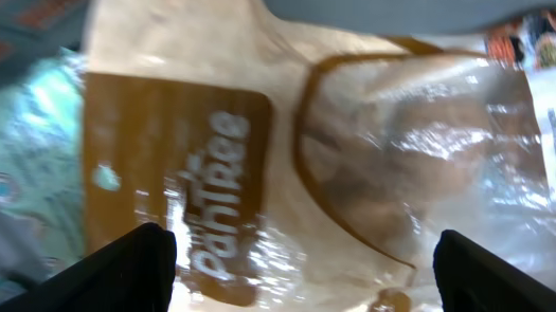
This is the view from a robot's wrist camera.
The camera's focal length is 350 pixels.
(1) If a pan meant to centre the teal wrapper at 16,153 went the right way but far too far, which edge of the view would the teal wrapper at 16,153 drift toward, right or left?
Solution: right
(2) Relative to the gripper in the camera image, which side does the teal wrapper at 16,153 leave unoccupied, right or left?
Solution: right
